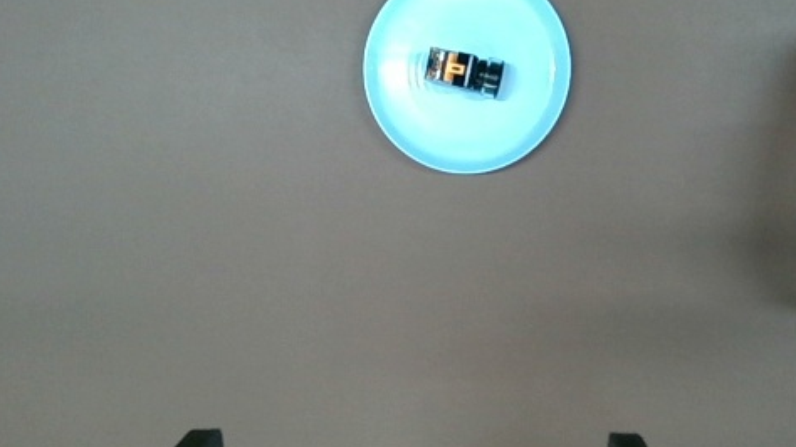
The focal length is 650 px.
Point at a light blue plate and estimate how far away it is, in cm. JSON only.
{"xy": [479, 9], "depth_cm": 58.5}
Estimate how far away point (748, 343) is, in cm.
62.1
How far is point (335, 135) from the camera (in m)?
0.613
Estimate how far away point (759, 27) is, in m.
0.581
